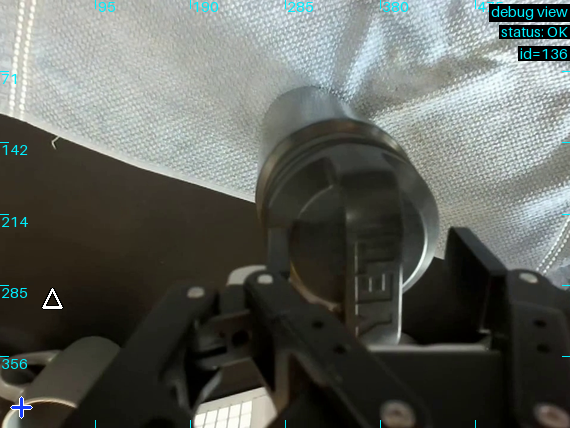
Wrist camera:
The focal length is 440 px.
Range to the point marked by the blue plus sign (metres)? 0.386 m
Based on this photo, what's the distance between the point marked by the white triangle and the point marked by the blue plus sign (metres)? 0.118 m
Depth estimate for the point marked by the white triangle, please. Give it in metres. 0.471 m
